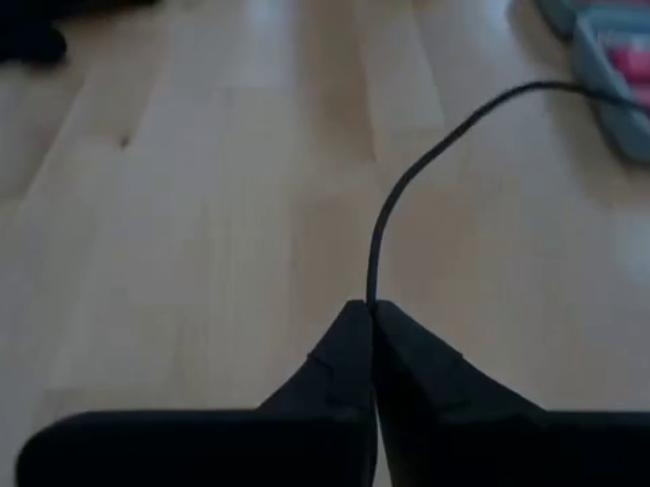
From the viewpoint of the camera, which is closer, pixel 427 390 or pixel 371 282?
pixel 427 390

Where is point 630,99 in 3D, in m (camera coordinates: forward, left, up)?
(0.226, -0.159, 0.075)

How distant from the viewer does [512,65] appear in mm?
291

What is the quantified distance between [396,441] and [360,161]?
171 millimetres

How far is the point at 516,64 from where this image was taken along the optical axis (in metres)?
0.291

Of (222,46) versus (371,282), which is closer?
(371,282)

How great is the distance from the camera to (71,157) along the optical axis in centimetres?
23.1

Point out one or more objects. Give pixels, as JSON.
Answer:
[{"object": "cord", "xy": [438, 148]}]

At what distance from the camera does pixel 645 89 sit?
9.38 inches

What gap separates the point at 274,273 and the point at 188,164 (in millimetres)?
83

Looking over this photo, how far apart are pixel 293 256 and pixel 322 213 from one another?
29mm

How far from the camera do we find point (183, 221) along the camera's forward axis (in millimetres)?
206

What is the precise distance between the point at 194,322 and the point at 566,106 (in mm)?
246

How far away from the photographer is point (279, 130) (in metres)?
0.246

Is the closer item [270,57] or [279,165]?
[279,165]

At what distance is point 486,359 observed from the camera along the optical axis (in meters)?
0.167

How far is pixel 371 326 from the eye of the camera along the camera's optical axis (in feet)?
0.290

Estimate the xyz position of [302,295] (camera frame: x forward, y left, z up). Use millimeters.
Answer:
(183, 9, -22)
